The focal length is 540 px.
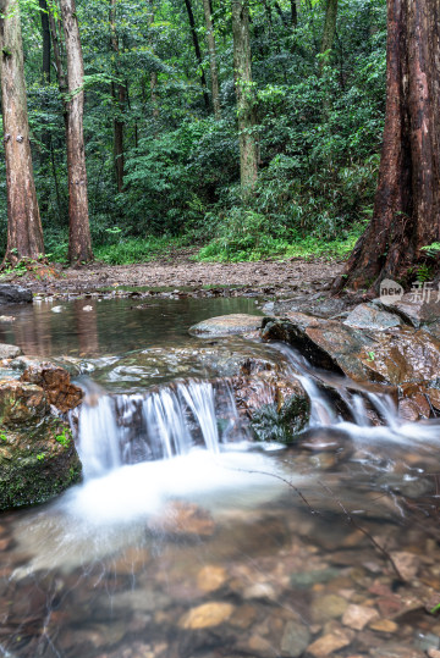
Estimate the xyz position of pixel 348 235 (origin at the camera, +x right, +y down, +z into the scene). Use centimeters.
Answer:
(349, -256, 1440)

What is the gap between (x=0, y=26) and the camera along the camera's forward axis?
12.2 m

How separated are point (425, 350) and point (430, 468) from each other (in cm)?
145

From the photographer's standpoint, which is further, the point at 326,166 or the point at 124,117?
the point at 124,117

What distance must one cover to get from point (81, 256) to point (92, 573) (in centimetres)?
1317

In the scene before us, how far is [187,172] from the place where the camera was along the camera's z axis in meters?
20.0

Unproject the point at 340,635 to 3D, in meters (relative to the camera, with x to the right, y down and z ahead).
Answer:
(0.49, 1.24, 2.29)

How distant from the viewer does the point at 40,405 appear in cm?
377

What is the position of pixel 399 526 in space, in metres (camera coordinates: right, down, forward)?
(1.02, 1.11, 3.11)

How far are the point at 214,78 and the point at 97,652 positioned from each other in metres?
20.4

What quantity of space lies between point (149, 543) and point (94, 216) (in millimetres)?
20341

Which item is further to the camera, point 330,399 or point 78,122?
point 78,122

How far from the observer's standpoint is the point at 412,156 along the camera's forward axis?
5.89m

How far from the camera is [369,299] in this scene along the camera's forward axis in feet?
20.5

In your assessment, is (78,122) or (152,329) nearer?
(152,329)

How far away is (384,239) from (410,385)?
2.18m

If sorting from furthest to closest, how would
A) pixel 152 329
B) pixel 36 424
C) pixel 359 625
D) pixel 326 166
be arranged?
pixel 326 166 > pixel 152 329 > pixel 36 424 > pixel 359 625

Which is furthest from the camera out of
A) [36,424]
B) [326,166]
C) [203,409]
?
[326,166]

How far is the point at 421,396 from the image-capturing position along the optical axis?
4833 mm

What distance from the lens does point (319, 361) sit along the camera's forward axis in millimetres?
5110

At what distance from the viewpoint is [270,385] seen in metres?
4.79

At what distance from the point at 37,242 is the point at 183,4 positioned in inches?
680

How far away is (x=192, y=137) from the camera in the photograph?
19.9 metres
